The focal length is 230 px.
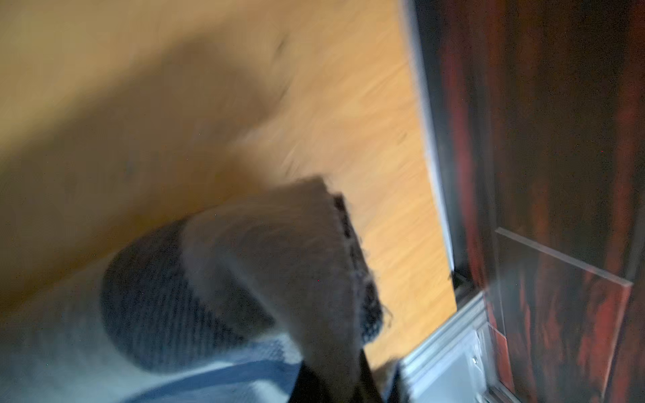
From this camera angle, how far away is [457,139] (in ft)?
0.90

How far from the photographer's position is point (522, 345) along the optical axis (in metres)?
0.34

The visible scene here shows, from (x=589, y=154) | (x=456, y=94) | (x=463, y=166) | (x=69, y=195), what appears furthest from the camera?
(x=463, y=166)

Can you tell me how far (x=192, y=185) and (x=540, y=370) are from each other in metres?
0.52

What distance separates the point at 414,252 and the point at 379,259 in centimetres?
5.5

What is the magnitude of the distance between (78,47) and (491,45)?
0.30 metres

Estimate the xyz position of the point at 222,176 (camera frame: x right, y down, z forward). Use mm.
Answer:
(-80, -17, 178)

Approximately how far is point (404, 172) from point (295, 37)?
0.16m

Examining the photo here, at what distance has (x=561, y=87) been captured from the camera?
0.558 ft

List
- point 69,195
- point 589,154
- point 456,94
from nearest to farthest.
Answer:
1. point 69,195
2. point 589,154
3. point 456,94

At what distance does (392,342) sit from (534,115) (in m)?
0.30

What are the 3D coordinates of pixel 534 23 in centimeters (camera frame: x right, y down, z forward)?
(15.7, -12.3, 16.7)

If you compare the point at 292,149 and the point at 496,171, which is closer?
the point at 292,149

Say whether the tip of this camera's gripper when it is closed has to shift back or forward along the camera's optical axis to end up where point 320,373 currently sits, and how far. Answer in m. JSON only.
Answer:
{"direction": "back", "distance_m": 0.024}

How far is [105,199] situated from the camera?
0.15m

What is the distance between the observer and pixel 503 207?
26.1cm

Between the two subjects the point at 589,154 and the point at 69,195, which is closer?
the point at 69,195

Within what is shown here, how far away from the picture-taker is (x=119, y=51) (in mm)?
138

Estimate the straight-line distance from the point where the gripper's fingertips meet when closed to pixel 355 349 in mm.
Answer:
28

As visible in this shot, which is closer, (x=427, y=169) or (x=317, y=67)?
(x=317, y=67)

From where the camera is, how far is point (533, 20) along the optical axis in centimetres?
16.7

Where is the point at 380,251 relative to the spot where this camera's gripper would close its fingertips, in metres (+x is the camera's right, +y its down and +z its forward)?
(0.066, 0.005, 0.170)

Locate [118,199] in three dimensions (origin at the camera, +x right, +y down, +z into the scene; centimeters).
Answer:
(-14.2, 0.0, 15.6)

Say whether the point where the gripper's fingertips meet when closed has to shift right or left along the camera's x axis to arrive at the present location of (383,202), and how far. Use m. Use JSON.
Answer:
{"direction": "right", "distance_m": 0.064}

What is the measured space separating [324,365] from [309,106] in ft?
0.57

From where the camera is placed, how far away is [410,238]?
0.28 metres

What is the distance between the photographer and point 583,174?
0.18m
